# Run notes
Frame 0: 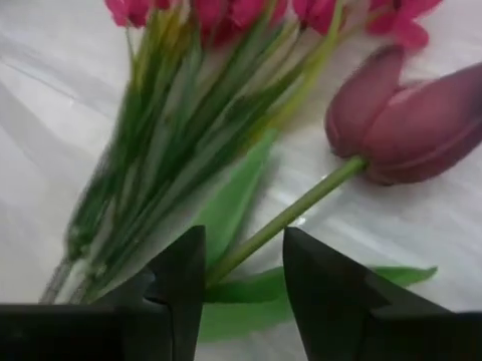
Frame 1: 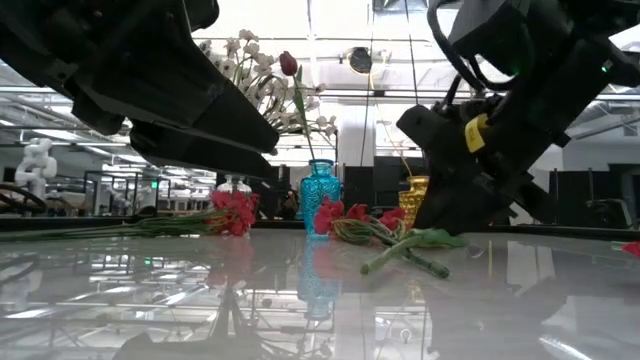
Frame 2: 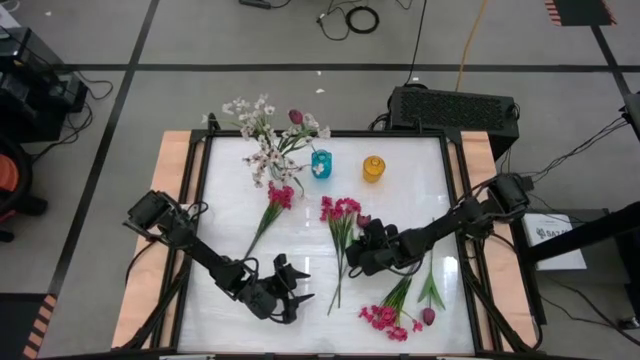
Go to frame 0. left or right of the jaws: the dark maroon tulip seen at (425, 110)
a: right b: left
a
